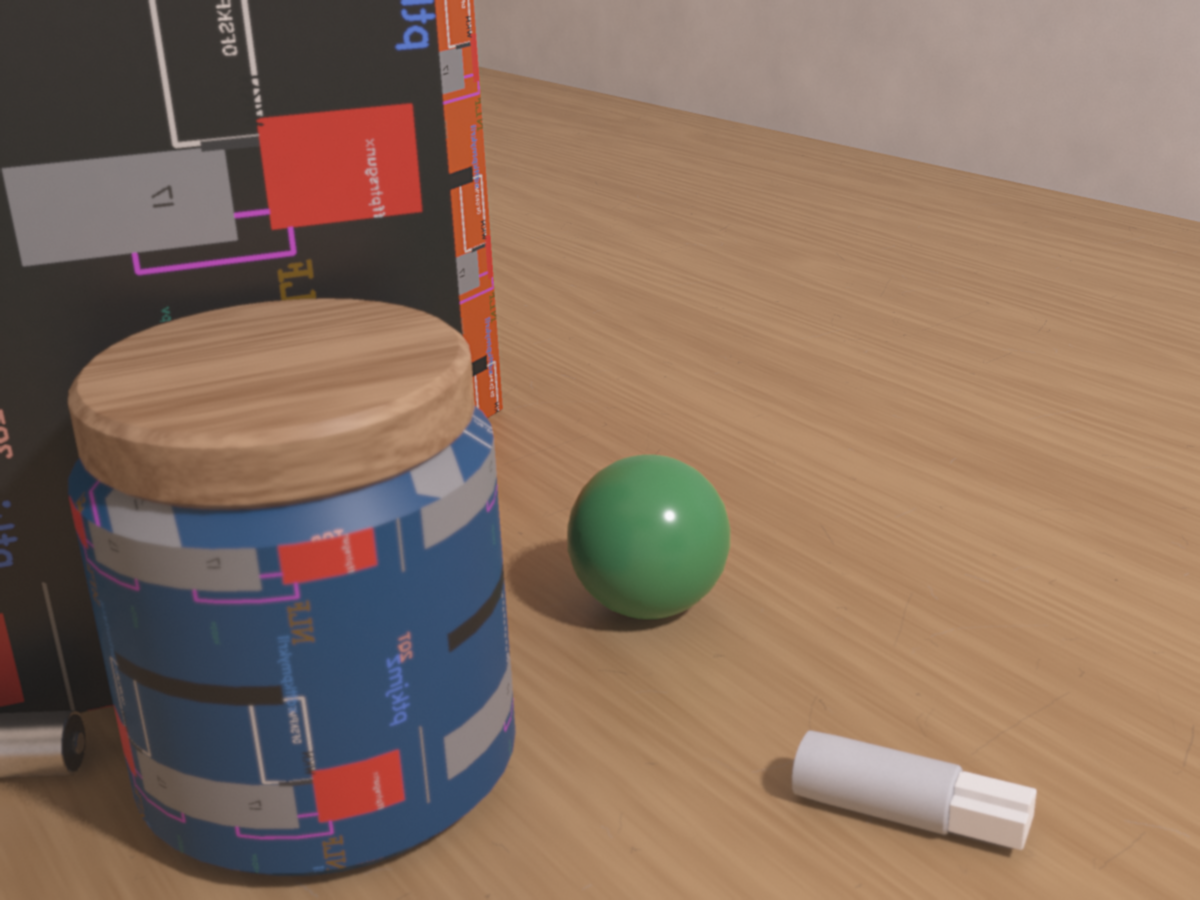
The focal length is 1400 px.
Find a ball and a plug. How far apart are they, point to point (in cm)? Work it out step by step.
Ball: pixel (648, 536), depth ≈ 34.6 cm
Plug: pixel (911, 789), depth ≈ 28.5 cm
Gap in the image plane ≈ 7.0 cm
Depth gap = 34.6 - 28.5 = 6.1 cm
Total distance = √(gap in the image plane² + depth gap²) = √(7.0² + 6.1²) = 9.3 cm
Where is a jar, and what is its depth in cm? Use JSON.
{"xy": [296, 580], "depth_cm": 25.1}
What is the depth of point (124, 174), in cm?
29.6
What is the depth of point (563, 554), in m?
0.405
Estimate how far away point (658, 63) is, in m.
1.008
